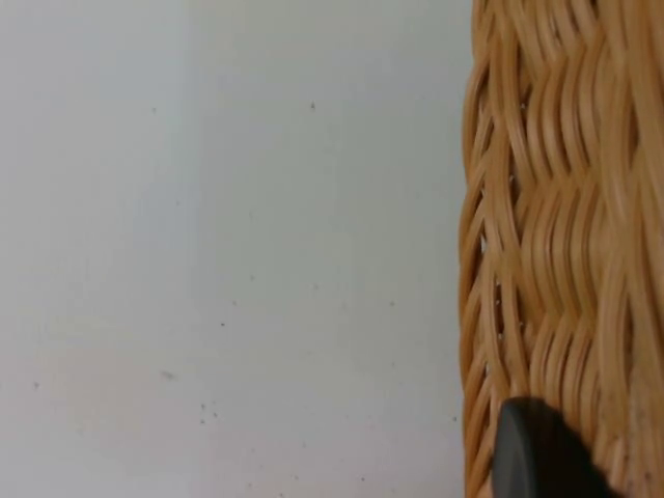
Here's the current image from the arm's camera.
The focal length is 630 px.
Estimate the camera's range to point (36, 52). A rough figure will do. 151 millimetres
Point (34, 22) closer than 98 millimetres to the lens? no
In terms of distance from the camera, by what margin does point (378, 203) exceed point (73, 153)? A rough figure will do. 26 millimetres
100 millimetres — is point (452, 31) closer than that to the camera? no
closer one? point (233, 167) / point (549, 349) point (549, 349)
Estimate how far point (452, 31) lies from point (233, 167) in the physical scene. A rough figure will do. 78 millimetres
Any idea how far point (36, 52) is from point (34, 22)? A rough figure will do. 7 millimetres
